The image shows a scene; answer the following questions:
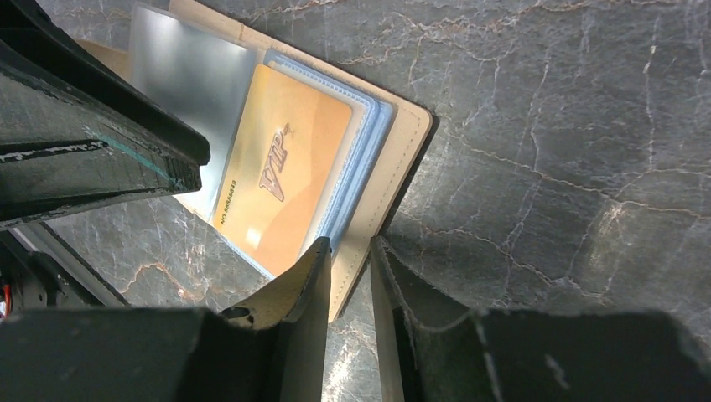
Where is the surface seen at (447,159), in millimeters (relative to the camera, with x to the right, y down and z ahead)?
(35, -16, 134)

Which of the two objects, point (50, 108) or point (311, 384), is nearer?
point (311, 384)

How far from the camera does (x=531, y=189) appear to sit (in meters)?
0.12

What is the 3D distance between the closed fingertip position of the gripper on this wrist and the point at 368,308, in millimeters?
33

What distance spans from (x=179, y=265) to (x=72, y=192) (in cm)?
10.1

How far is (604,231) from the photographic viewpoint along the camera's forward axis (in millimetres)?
113

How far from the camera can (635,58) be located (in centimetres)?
10.3

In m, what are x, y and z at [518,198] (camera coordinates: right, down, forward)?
(0.056, -0.002, 0.124)

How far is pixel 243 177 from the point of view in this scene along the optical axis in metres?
0.17

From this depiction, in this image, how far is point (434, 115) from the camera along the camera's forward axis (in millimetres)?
134

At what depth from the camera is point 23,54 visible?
134 millimetres

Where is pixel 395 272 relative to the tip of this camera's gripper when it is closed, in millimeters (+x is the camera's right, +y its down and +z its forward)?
(13, 3, -48)

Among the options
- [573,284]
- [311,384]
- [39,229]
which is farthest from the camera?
[39,229]

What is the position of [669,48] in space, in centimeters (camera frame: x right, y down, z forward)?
(8.7, -4.3, 9.9)

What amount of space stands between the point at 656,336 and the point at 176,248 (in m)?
0.24

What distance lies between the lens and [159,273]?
24.0cm

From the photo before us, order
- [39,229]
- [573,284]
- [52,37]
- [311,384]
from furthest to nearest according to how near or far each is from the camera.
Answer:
1. [39,229]
2. [52,37]
3. [573,284]
4. [311,384]

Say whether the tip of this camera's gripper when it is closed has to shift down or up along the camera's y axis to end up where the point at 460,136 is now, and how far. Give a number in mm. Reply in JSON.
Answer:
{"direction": "up", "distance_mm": 41}

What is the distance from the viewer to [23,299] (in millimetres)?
339

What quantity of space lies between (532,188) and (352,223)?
7.0 centimetres

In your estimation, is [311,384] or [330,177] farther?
[330,177]

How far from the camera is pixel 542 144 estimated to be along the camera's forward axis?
0.386ft

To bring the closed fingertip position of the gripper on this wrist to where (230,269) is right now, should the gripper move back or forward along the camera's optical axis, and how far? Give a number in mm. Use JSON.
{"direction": "forward", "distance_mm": 53}

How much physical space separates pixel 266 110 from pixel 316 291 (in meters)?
0.10

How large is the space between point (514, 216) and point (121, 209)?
254 mm

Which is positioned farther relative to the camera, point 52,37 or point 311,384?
point 52,37

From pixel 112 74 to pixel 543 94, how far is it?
173mm
